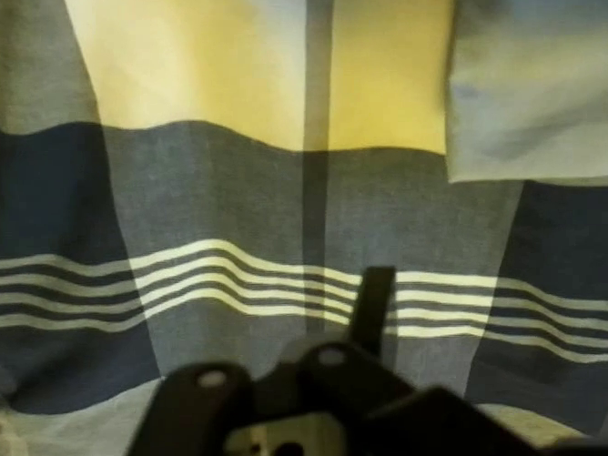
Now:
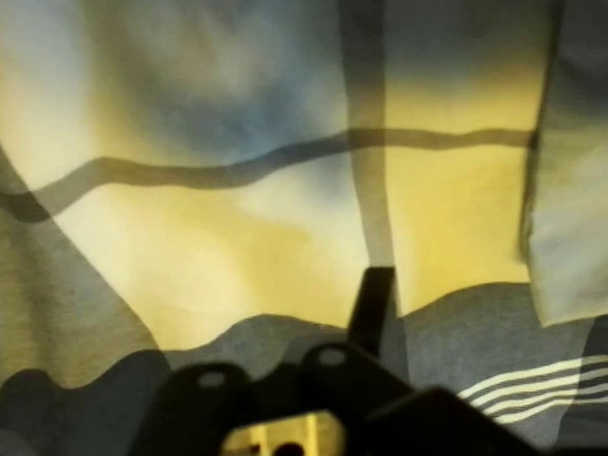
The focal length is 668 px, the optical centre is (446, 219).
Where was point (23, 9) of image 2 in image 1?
out of view
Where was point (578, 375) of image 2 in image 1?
[491, 298]
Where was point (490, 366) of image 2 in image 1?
[406, 255]
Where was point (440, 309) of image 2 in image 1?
[366, 162]
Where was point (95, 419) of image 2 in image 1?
[24, 190]
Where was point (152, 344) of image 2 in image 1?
[95, 116]
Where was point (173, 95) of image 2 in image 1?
out of view
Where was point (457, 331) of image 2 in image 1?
[379, 197]
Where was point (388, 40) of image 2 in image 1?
out of view
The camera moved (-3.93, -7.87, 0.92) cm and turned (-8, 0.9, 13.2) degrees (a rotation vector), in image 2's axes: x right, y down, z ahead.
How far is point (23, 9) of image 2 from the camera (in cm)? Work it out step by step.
In image 1: out of view, so can't triangulate
Depth ≈ 12.0 cm
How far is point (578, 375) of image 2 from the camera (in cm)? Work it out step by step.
In image 1: (491, 298)
Lens distortion: small
Without the rotation = (491, 298) rotated by (8, -0.9, -13.2) degrees = (486, 194)
Disparity in y = 194 − 375 = -181 px
Pixels from centre = 194 − 219 = -25 px
Depth = (focal length × move down − pixels from centre × move ahead) ÷ disparity = (668 × (-7.87) − (-25) × 0.92) ÷ (-181) = (-5257.16 − (-23)) ÷ (-181) = -5234.16 ÷ (-181) = 28.9 cm
